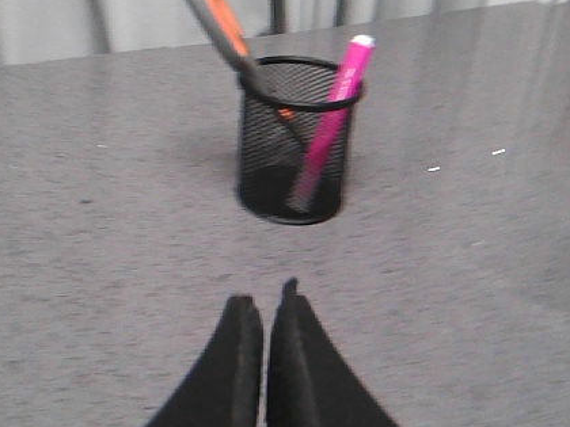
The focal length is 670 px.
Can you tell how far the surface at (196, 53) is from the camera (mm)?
The depth of the surface at (196, 53) is 725 mm.
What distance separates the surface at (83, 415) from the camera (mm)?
From the lens, the surface at (83, 415) is about 326 mm away.
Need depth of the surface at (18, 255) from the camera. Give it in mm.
Seen from the camera, the surface at (18, 255) lies at a depth of 415 mm.
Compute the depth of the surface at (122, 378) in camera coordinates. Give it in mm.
The surface at (122, 378) sits 346 mm from the camera.
